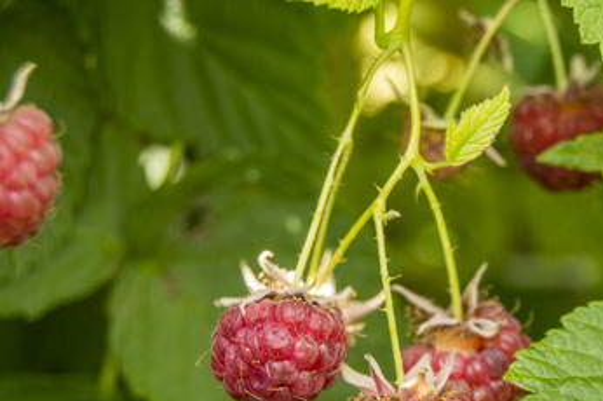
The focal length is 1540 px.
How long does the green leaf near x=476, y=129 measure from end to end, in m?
0.013 m.
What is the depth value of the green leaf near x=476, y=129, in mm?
Maybe 212 mm.
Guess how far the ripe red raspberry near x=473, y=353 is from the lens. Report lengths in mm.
I'd say 229 mm.
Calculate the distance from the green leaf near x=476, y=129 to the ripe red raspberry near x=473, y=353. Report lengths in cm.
Estimated: 3.6 cm.
